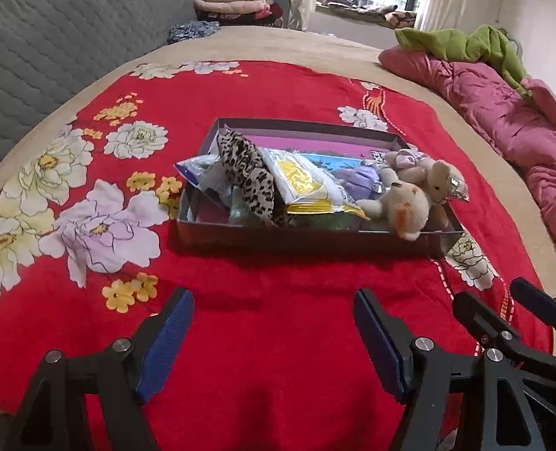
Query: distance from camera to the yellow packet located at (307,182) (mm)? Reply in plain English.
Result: Close to 216 mm.
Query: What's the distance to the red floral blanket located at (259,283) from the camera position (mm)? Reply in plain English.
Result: 223 mm.
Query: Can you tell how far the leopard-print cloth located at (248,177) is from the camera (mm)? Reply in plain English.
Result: Roughly 221 mm from the viewpoint.
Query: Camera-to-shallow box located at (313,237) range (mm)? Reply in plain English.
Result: Estimated at 229 mm.
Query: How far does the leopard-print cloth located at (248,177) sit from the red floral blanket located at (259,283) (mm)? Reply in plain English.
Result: Straight line: 92 mm.
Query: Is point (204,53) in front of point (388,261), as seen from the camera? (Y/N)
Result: N
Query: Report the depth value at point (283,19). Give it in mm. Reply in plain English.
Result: Maybe 1923 mm.
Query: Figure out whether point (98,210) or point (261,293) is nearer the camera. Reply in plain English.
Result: Point (261,293) is closest.
